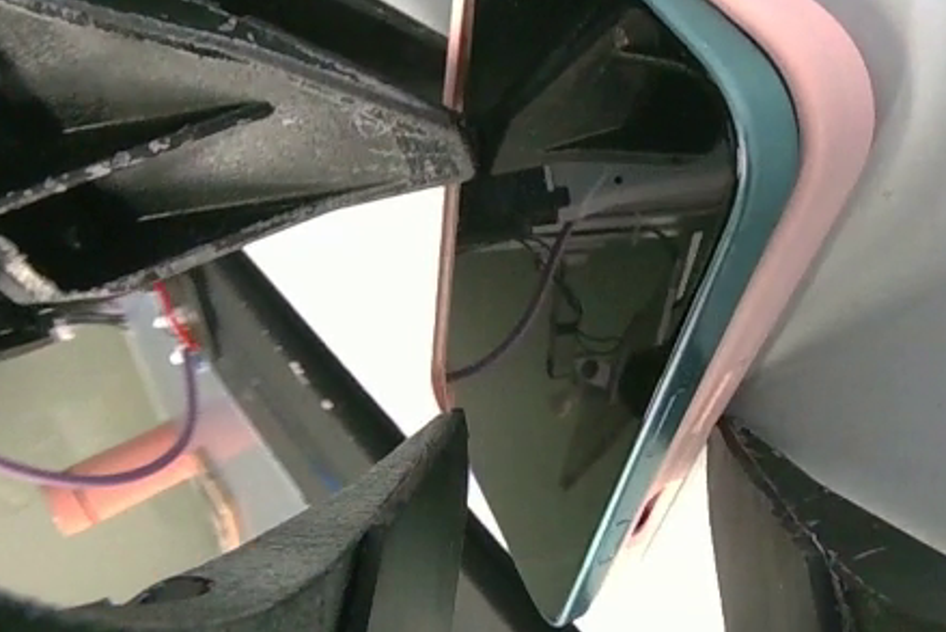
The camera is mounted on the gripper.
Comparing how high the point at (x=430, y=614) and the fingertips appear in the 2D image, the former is lower.
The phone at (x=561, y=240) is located 3.5 centimeters from the end effector's fingertips.
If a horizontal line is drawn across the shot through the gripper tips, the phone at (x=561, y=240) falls above it.
